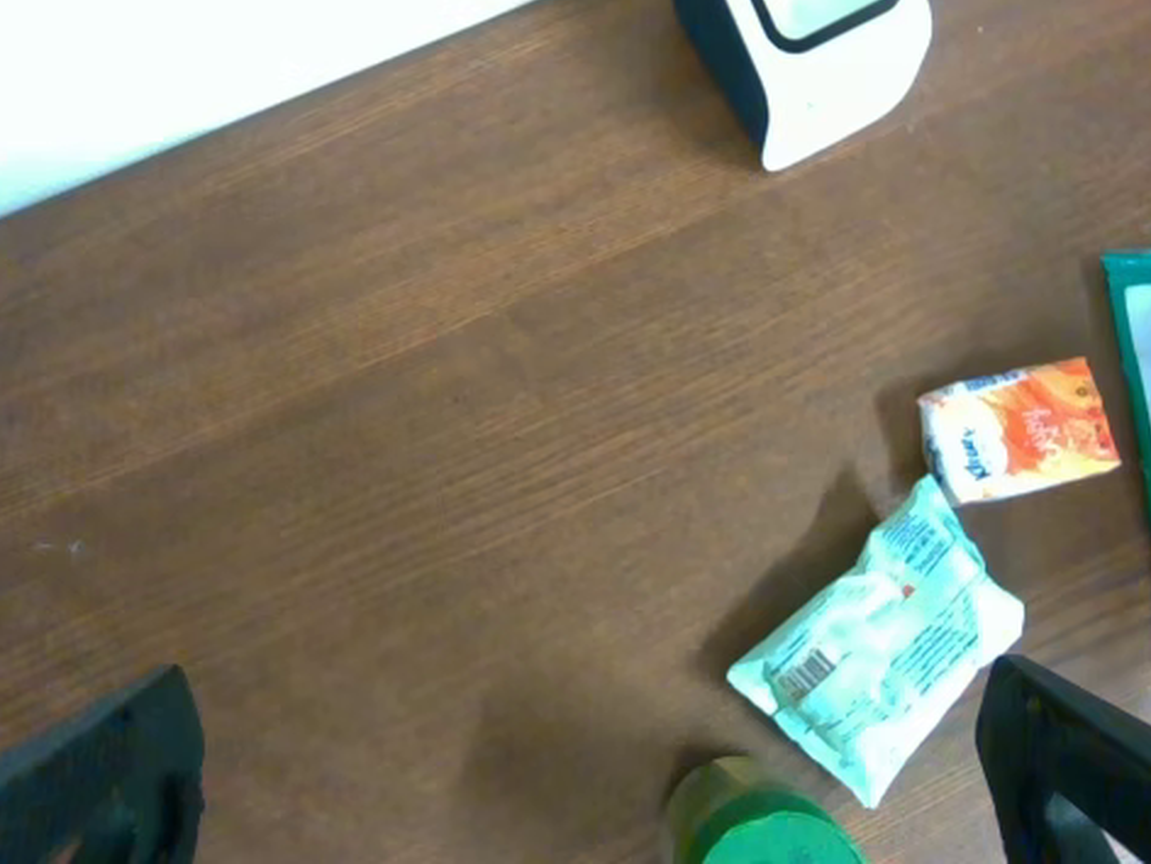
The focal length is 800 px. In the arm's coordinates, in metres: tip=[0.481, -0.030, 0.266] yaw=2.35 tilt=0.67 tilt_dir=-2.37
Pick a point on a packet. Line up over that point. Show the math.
Packet: pixel (862, 669)
Where the gripper would land: (587, 627)
Offset right in the image ≈ 0.119 m
Offset up in the image ≈ -0.016 m
Image right, in the arm's axes = (cos(yaw), sin(yaw)) = (cos(2.35), sin(2.35)) = (-0.703, 0.711)
Image up, in the arm's axes = (-sin(yaw), cos(yaw)) = (-0.711, -0.703)
Move = offset right · image right + offset up · image up = 0.119 · (-0.703, 0.711) + (-0.016) · (-0.711, -0.703) = (-0.072, 0.096) m
Goal = tip + move = (0.481, -0.030) + (-0.072, 0.096) = (0.409, 0.066) m
Length of the move = √((-0.072)² + 0.096²) = 0.120 m
Lined up already (within 0.02 m)? 0.120 ≥ 0.02, so no
